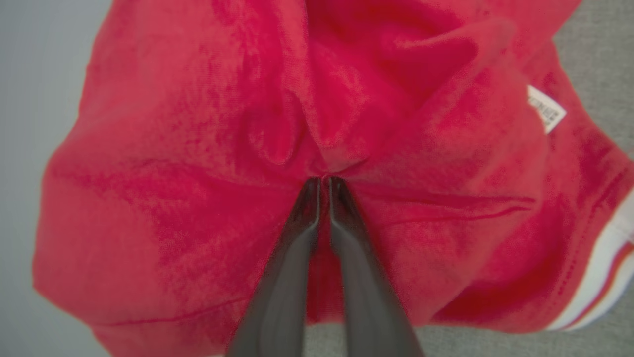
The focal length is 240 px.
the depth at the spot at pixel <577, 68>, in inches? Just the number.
3.8

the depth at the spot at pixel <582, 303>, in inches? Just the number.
3.0

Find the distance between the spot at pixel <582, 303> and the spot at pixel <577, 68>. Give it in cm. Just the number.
9.3

